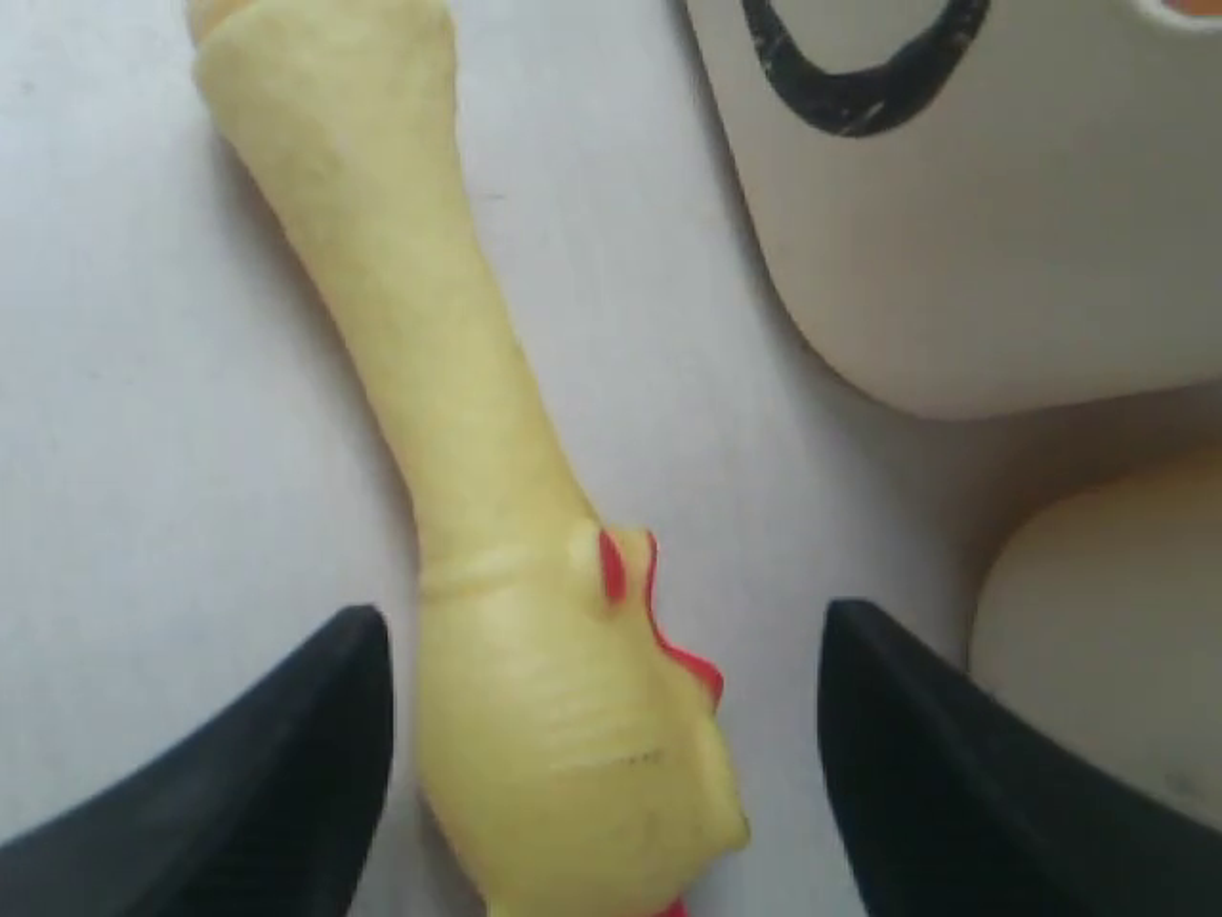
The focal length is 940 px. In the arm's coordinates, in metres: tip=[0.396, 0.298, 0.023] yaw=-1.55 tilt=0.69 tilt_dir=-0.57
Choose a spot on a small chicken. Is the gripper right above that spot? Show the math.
Small chicken: at (579, 778)
Where the gripper would land: (571, 663)
Error right in the picture ~ 0.001 m
Error up in the picture ~ -0.015 m
Picture right, in the arm's axes = (cos(yaw), sin(yaw)) = (cos(-1.55), sin(-1.55)) = (0.021, -1.000)
Picture up, in the arm's axes = (-sin(yaw), cos(yaw)) = (1.000, 0.021)
Move = error right * picture right + error up * picture up = 0.001 * (0.021, -1.000) + (-0.015) * (1.000, 0.021) = (-0.015, -0.001) m
Goal = tip + move = (0.396, 0.298) + (-0.015, -0.001) = (0.381, 0.297) m
Length of the move = sqrt((-0.015)**2 + (-0.001)**2) = 0.015 m
Lined up (within 0.02 m)? 0.015 < 0.02, so yes
